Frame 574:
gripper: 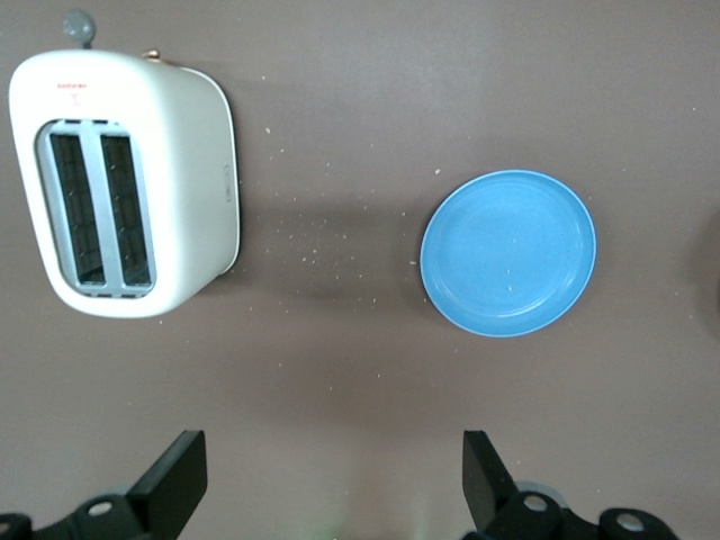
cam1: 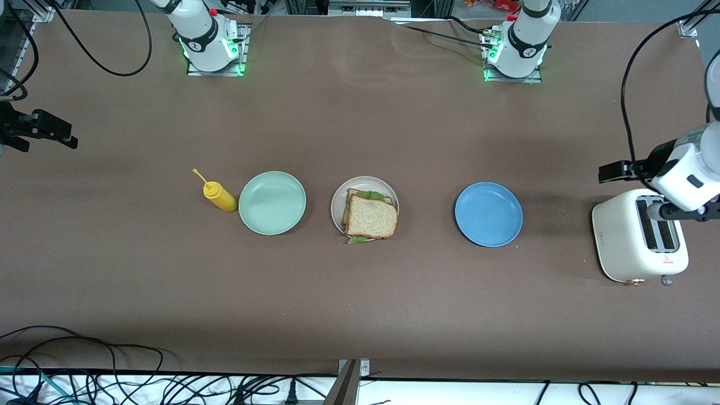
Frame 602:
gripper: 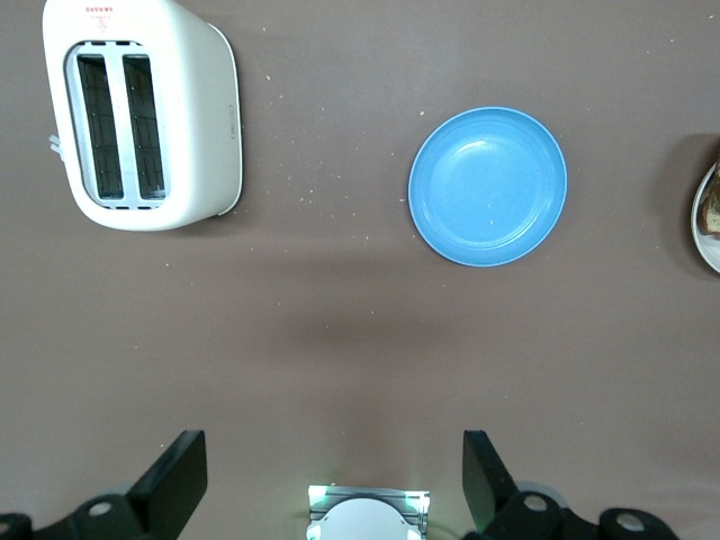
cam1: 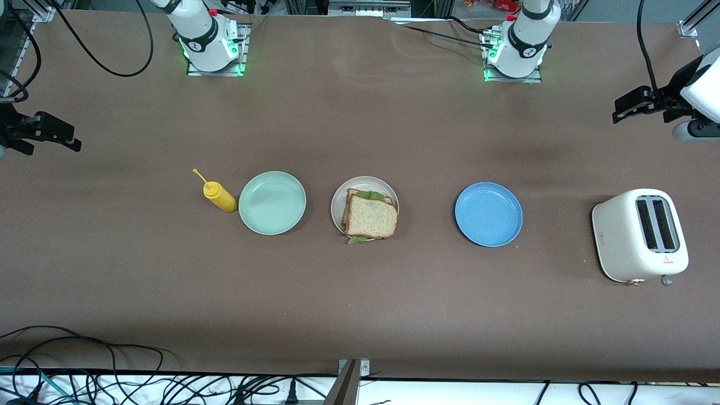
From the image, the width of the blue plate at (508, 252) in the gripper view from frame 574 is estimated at 7.8 inches.
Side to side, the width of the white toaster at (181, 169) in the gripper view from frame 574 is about 7.6 inches.
